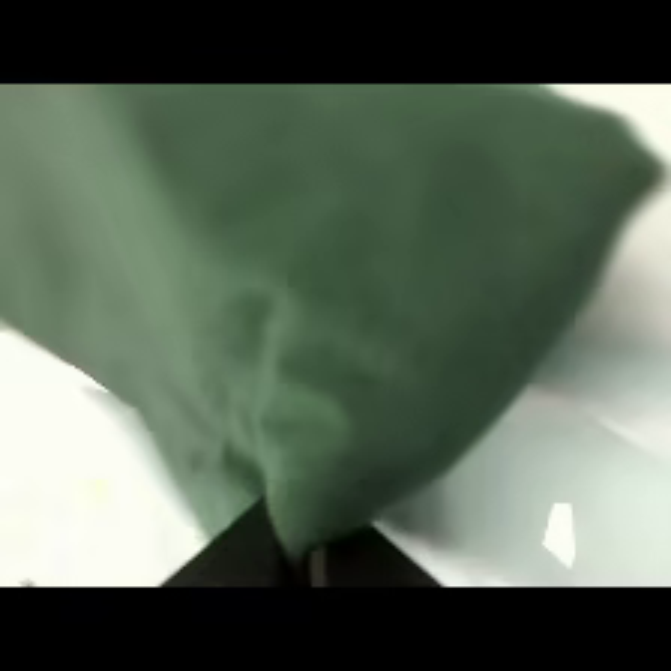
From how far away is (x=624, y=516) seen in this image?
6.31 inches

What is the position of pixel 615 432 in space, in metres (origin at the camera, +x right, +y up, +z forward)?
(0.073, -0.014, 0.155)

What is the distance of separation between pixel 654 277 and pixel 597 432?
4.0 cm

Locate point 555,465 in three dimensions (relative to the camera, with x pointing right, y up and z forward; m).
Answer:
(0.066, -0.023, 0.171)

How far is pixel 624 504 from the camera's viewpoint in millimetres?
159

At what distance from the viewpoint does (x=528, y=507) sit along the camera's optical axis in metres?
0.183

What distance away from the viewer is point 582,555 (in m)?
0.174

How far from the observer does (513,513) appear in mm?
187

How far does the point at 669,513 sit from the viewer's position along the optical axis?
5.94 inches

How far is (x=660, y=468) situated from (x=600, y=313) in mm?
36

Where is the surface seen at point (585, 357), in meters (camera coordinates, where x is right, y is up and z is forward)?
(0.067, 0.003, 0.156)

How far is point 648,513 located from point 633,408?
0.083 feet

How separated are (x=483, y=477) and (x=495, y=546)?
2.3cm

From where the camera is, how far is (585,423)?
0.161 m

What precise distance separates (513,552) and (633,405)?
0.063m

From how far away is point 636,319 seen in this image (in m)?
0.142

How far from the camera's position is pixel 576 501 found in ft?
0.558
